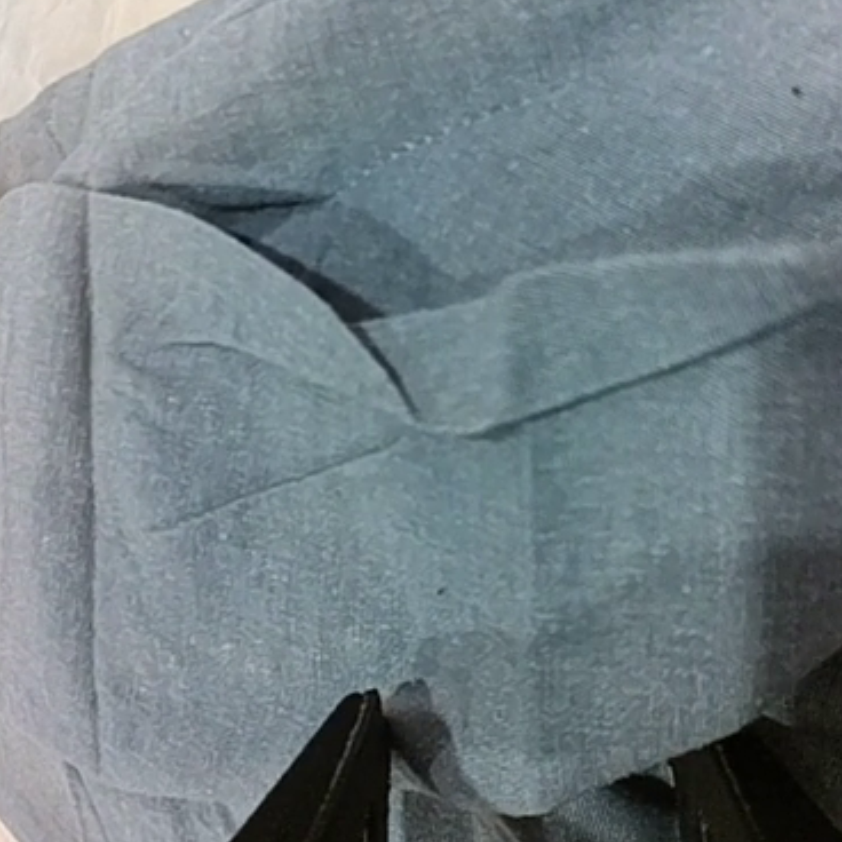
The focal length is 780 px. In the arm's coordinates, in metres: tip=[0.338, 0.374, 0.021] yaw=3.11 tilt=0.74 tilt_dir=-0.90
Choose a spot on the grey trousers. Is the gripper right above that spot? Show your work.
Grey trousers: pixel (591, 307)
Going straight down, the gripper lands at: (536, 726)
Gap right in the image ≈ 0.006 m
Gap up in the image ≈ 0.055 m
Image right, in the arm's axes = (cos(yaw), sin(yaw)) = (cos(3.11), sin(3.11)) = (-1.000, 0.032)
Image up, in the arm's axes = (-sin(yaw), cos(yaw)) = (-0.032, -1.000)
Move = gap right · image right + gap up · image up = 0.006 · (-1.000, 0.032) + 0.055 · (-0.032, -1.000) = (-0.008, -0.055) m
New position = tip + move = (0.338, 0.374) + (-0.008, -0.055) = (0.330, 0.319) m
Distance to move = √((-0.008)² + (-0.055)²) = 0.056 m
Lined up (within 0.02 m)? 0.056 ≥ 0.02, so no
